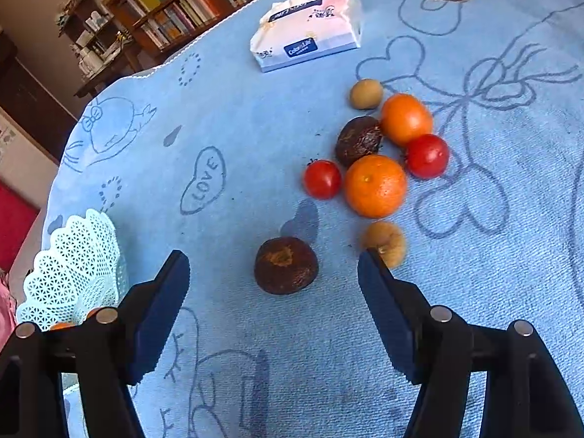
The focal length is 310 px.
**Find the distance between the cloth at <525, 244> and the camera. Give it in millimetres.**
Maybe 123mm.

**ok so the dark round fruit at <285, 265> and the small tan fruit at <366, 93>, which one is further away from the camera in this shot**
Farther: the small tan fruit

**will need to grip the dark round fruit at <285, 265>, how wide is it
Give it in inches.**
It measures about 1.6in.

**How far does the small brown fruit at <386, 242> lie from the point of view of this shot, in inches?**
Somewhere near 6.1in.

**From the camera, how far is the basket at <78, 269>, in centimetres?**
Estimated at 31.1cm.

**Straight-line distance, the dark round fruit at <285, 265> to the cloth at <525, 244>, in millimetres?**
Roughly 145mm.

